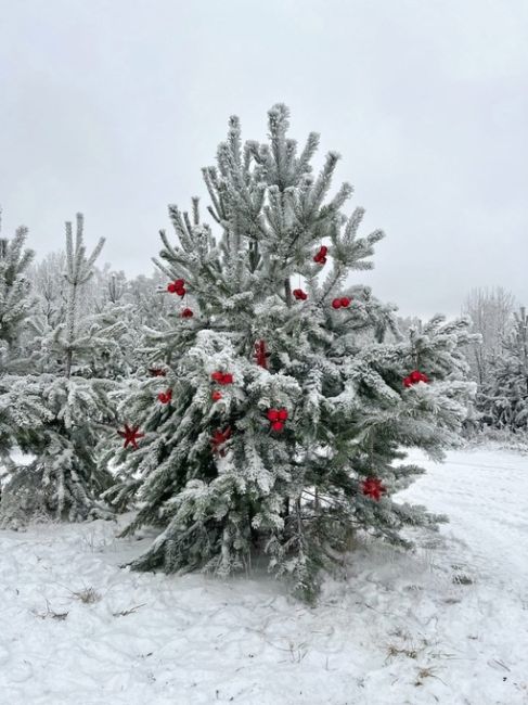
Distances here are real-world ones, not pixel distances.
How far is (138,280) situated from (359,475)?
2758 centimetres

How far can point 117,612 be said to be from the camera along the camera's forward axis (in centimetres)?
396

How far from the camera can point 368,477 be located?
14.1ft

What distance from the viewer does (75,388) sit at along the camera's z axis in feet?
19.9

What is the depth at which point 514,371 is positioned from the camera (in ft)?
57.5

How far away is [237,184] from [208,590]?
408 centimetres

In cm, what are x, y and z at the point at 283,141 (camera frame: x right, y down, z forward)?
(23, -246, 515)

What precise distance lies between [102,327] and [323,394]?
4.26 m

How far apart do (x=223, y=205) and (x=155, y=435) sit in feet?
9.34

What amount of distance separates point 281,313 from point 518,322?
16.1 metres

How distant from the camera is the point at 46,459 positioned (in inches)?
251

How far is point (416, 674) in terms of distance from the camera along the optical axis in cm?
308

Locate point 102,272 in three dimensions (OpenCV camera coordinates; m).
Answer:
(-21.61, -10.66, 59.12)

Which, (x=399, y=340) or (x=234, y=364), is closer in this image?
(x=234, y=364)

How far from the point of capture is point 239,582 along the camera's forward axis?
14.7 feet

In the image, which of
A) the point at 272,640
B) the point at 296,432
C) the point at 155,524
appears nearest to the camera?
the point at 272,640

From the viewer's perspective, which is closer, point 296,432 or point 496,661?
point 496,661

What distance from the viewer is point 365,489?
4.04 metres

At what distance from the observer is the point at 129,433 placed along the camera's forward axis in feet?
16.0

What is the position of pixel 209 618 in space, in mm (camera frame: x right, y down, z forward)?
(-471, 2312, 3840)

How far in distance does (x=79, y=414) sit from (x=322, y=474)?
11.9 feet

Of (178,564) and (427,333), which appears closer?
(427,333)

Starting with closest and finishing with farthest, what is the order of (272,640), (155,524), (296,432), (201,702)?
(201,702) → (272,640) → (296,432) → (155,524)
